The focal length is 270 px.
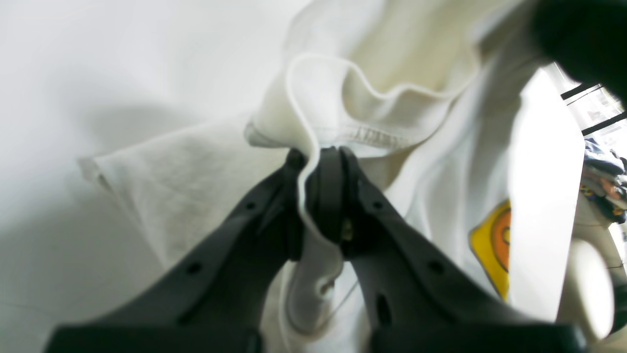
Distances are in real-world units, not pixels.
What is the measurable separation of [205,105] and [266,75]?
2.02 inches

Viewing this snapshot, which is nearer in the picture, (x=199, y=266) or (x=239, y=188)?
(x=199, y=266)

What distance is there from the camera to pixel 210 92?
0.169 m

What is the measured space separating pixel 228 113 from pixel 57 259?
0.111 metres

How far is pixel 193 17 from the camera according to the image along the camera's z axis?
0.586 ft

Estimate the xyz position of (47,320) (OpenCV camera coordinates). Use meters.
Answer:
(-0.112, 0.059, 0.107)

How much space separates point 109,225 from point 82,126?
5.3 centimetres

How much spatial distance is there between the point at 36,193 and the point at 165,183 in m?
0.052

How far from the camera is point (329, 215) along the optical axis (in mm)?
94

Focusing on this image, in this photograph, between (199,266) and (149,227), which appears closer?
(199,266)

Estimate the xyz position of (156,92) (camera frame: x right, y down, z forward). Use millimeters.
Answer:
(-94, -50, 154)

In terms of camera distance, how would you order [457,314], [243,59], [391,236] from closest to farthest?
[457,314], [391,236], [243,59]

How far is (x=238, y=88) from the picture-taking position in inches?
7.04

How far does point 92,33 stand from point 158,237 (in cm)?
12.1

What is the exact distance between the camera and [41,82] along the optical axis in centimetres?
12.9

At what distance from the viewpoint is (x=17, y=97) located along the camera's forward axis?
0.123m

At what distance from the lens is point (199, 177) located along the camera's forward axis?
139 millimetres

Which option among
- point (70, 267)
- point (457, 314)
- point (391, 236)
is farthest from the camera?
point (70, 267)

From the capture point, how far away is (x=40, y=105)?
127mm

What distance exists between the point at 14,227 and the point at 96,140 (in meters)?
0.049

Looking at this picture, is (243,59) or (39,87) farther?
(243,59)

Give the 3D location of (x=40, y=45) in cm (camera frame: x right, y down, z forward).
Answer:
(-14.3, -6.9, 13.3)

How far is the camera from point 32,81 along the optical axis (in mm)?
128
